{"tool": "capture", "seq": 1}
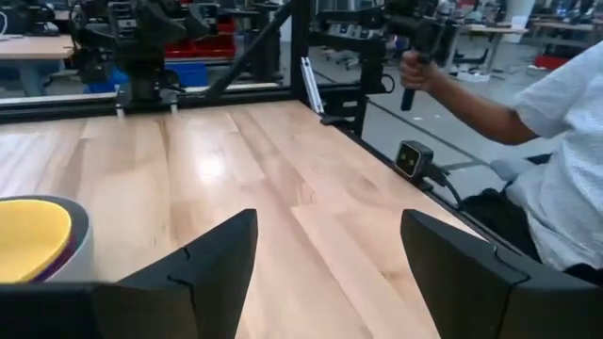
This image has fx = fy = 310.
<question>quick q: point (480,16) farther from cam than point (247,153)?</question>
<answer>Yes.</answer>
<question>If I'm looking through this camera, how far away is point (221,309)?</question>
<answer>74 mm.</answer>
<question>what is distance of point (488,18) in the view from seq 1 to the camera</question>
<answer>4426 mm.</answer>
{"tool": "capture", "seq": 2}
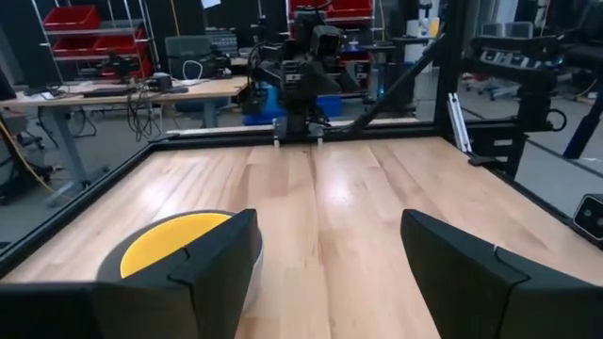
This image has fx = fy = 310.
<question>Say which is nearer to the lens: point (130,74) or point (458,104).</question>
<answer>Point (458,104).</answer>
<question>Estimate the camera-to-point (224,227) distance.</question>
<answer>88 mm.</answer>
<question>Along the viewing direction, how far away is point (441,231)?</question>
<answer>85 mm.</answer>
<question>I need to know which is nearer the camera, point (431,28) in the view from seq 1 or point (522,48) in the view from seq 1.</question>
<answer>Point (431,28) in the view from seq 1.</answer>
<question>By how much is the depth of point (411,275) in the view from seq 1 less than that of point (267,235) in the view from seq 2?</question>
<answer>105 mm.</answer>
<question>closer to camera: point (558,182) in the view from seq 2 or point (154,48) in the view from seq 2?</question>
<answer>Point (558,182) in the view from seq 2.</answer>
